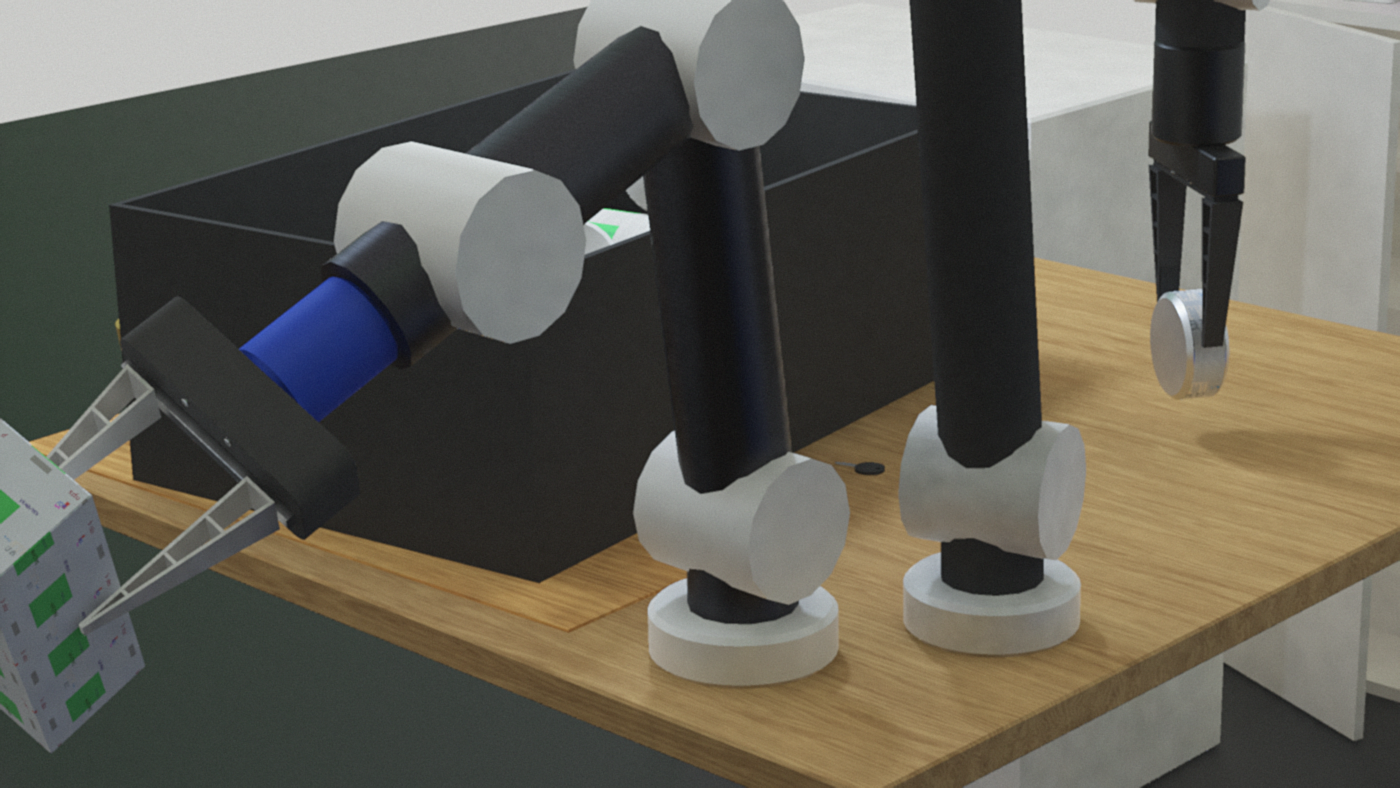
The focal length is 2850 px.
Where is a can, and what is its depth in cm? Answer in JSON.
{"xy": [1185, 349], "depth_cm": 220.2}
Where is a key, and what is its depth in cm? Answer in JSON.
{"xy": [864, 468], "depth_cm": 220.6}
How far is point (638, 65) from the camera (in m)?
1.657
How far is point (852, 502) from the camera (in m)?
2.143
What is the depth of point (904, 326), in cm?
235.6
